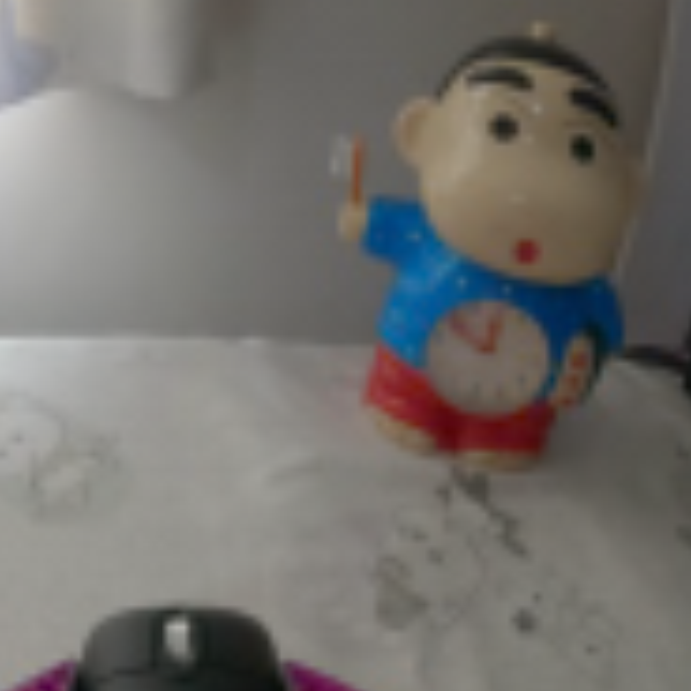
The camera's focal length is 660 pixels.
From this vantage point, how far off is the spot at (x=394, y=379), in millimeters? Close to 366 millimeters.
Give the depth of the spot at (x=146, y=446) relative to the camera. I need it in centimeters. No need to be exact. 32 centimeters from the camera.
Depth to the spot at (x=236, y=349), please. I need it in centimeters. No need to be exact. Its depth is about 41 centimeters.
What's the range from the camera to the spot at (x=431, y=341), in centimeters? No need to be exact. 33 centimeters.
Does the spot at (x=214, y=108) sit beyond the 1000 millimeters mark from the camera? No.
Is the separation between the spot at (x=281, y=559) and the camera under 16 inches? Yes.
